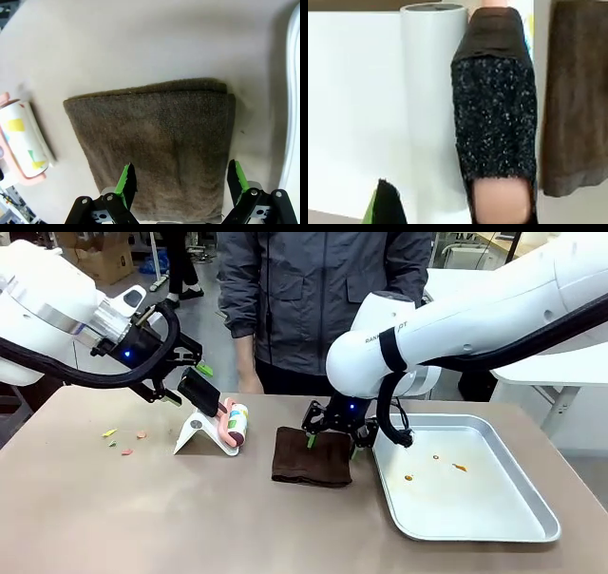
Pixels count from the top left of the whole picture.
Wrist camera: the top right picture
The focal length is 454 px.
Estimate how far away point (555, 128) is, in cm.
36.1
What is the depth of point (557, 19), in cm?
34.5
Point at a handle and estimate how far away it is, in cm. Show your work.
Position in the image: (497, 120)
Edges: (456, 133), (536, 127)
Size in pixels = √((536 − 456)² + (133 − 127)²) = 80 px
Actual size ≈ 2.0 cm
Depth = focal length × actual size ÷ size in pixels = 454 × 2.0 ÷ 80 = 11.3 cm
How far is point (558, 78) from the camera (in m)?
0.352
